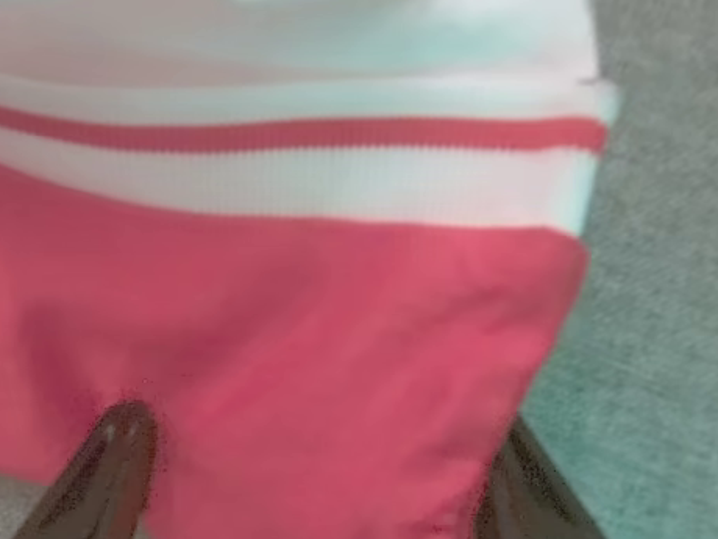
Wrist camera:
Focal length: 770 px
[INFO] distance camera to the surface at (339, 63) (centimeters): 11
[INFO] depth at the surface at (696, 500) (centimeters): 11
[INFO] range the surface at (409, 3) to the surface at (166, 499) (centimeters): 7
